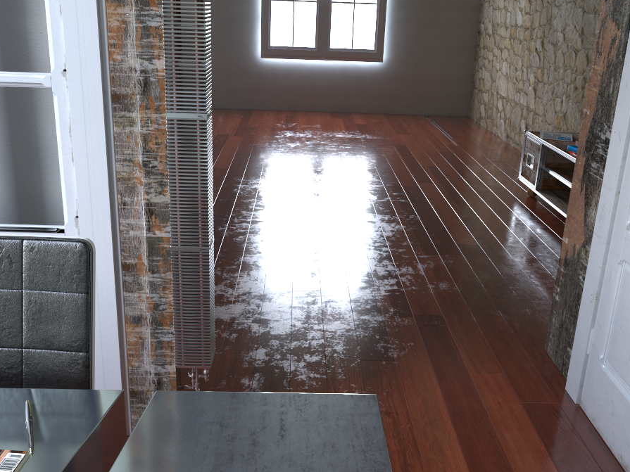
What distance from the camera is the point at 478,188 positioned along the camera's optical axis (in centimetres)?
504

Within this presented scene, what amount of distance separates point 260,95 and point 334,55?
1121mm

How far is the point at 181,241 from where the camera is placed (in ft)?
6.03

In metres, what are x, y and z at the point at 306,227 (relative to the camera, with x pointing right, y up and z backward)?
(-0.05, 0.06, -4.05)

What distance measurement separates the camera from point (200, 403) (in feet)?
3.98

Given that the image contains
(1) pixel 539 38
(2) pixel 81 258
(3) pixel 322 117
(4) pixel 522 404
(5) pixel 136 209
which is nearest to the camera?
(2) pixel 81 258

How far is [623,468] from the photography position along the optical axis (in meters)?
2.05

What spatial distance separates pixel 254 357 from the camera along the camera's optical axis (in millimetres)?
2589

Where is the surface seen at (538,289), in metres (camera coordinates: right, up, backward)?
(1.18, -0.28, -3.30)

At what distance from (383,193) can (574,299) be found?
2.51m

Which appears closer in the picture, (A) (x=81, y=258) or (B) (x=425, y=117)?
(A) (x=81, y=258)

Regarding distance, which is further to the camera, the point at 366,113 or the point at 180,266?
the point at 366,113

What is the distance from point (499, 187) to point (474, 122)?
3.02m

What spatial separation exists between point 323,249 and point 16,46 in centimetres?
211

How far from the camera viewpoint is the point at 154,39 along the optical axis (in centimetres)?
166

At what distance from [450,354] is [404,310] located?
1.33ft

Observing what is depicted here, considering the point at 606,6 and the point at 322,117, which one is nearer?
the point at 606,6

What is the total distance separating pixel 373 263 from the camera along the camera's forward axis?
3.54m

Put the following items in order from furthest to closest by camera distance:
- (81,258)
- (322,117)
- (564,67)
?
(322,117), (564,67), (81,258)

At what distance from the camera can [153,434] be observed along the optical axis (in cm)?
113

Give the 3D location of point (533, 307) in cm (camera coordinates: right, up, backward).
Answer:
(108, -35, -310)

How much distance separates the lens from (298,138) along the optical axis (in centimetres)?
658

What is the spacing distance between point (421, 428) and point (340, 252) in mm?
1584
